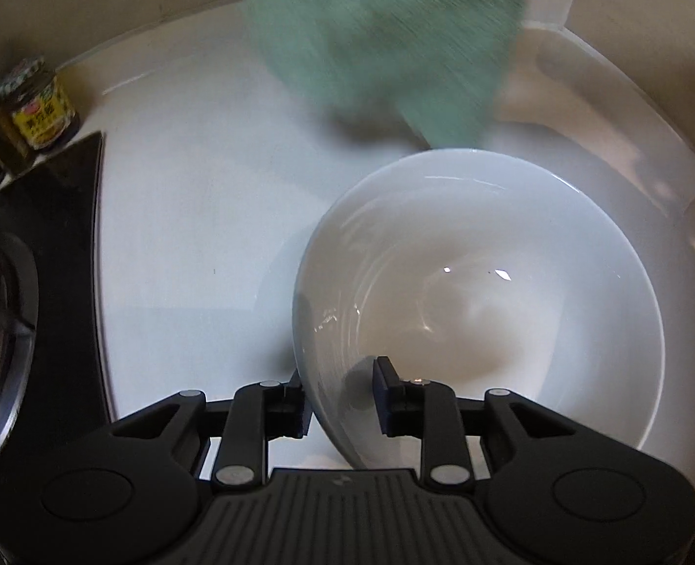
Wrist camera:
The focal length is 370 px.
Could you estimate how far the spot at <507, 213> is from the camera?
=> About 6.3 inches.
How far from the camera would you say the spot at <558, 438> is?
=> About 2.5 inches.
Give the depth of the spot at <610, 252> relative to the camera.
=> About 5.4 inches.
